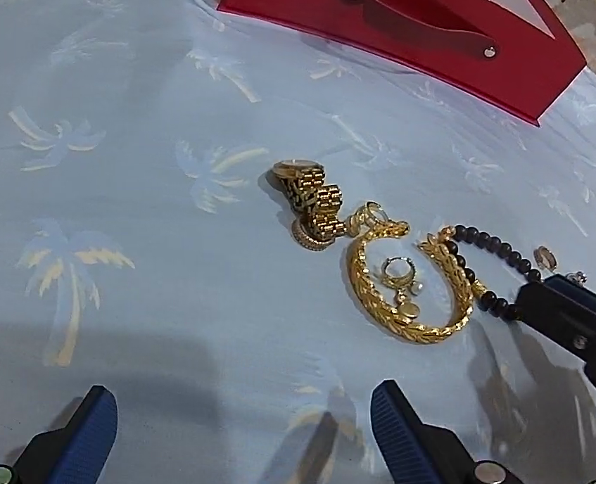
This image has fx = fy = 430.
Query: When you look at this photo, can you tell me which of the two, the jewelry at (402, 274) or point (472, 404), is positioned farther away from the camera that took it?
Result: The jewelry at (402, 274)
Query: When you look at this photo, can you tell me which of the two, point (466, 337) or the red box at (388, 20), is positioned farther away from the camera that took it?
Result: The red box at (388, 20)
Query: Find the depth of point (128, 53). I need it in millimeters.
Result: Approximately 233 mm
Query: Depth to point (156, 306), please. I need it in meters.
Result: Approximately 0.139 m
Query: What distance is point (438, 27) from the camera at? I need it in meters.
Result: Approximately 0.289 m
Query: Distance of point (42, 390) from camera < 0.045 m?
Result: No
